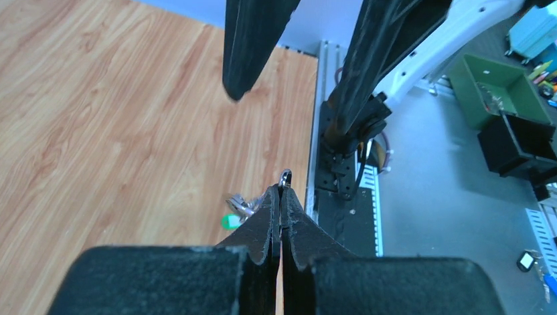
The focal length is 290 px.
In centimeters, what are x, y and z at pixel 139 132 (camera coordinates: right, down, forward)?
(-21.5, -3.8, 45.0)

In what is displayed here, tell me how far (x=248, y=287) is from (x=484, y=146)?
0.76m

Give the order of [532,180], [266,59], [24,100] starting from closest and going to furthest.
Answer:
[266,59] < [24,100] < [532,180]

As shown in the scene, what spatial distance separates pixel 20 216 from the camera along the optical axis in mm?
350

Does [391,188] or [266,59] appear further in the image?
[391,188]

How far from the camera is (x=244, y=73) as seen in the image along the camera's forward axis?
4.49 inches

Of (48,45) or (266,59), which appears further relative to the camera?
(48,45)

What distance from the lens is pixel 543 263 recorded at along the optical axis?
1.694 ft

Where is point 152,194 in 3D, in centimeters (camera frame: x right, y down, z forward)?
(-17.5, 5.2, 40.4)

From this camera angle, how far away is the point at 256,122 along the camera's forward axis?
520 mm

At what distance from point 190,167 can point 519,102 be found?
0.84 metres

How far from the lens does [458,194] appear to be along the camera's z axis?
554 millimetres

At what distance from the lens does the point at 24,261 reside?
0.33 metres

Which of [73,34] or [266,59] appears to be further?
[73,34]

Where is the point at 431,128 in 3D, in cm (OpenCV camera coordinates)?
(34.3, -6.5, 64.0)

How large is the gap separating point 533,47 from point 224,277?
12.939 feet

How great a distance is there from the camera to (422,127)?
0.63 metres

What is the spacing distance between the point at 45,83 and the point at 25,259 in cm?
27.4

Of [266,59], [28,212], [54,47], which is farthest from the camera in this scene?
[54,47]

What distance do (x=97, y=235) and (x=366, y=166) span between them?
1.414ft

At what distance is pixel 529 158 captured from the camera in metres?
0.55

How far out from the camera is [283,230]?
9.2cm

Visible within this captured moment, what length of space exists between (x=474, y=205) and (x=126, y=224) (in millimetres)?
603
